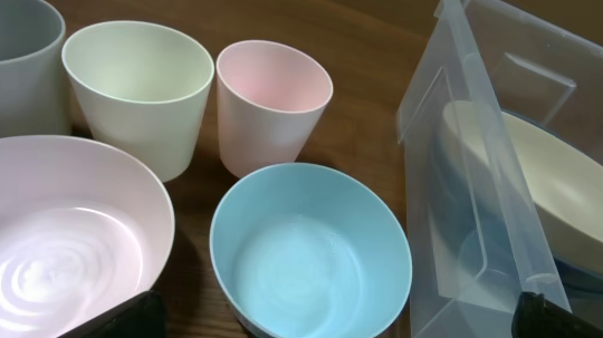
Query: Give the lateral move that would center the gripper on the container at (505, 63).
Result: It's 166 millimeters to the right.
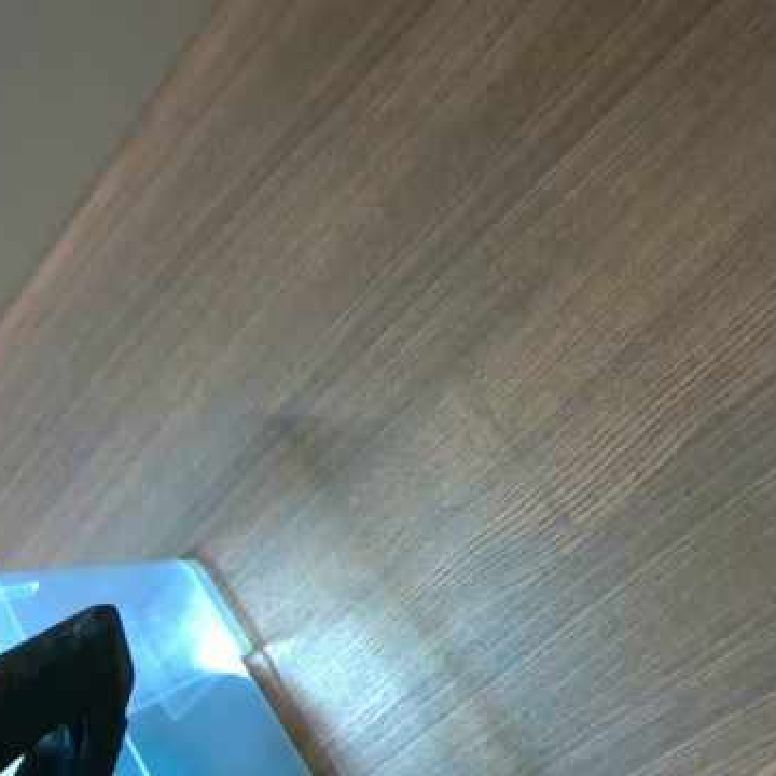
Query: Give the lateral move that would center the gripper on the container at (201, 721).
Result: It's 138 millimeters to the left.
